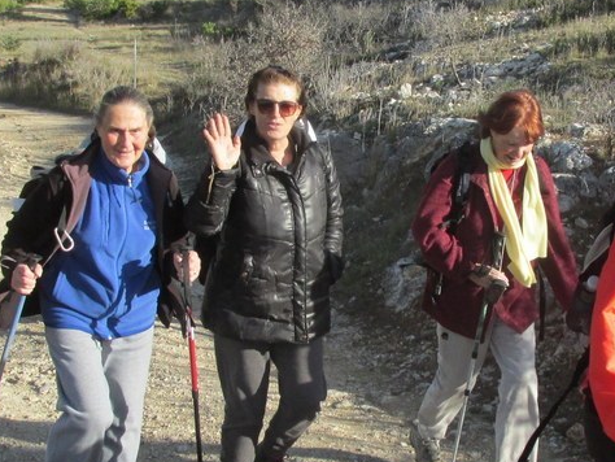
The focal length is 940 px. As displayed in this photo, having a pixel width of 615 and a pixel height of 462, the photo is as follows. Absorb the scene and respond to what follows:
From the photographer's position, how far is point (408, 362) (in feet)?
21.6

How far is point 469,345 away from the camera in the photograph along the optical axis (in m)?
4.35

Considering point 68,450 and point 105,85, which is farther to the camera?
point 105,85

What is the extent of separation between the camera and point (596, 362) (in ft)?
8.57

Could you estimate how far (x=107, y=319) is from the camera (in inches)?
154

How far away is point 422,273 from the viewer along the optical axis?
7576mm

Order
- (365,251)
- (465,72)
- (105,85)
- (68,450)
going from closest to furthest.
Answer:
1. (68,450)
2. (365,251)
3. (465,72)
4. (105,85)

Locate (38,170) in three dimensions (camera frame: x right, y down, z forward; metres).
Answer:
(-1.22, -0.27, 4.22)

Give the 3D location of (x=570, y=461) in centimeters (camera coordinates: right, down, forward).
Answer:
(137, 121, 491)

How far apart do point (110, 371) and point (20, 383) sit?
7.84 ft

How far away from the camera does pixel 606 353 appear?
258 cm

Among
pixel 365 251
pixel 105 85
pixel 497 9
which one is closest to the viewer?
pixel 365 251

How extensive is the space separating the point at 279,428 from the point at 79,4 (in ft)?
128

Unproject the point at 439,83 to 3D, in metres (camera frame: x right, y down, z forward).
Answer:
(1.56, -1.75, 11.34)

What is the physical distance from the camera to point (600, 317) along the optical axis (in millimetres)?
2618

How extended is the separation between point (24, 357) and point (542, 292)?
3.94 meters

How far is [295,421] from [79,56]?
25324 mm

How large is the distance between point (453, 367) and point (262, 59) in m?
11.0

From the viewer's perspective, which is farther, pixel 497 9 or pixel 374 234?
pixel 497 9

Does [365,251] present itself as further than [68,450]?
Yes

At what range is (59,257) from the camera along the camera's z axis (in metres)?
3.89

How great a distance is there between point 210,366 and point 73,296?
116 inches

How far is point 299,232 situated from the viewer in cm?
404
